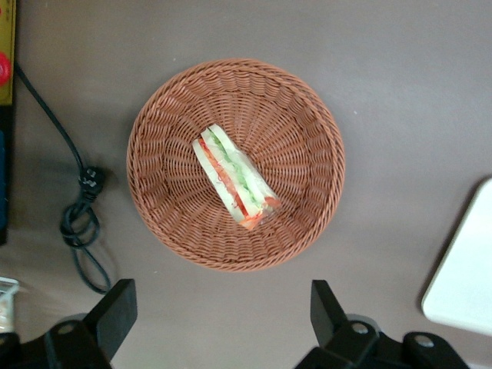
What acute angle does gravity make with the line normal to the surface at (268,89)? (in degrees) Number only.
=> 61
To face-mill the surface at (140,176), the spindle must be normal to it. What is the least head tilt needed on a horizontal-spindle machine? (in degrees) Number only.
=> 26
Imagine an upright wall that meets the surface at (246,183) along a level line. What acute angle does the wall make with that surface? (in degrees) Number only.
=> 43
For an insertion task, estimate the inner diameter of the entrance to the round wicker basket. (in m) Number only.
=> 0.274
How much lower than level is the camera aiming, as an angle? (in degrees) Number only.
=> 75
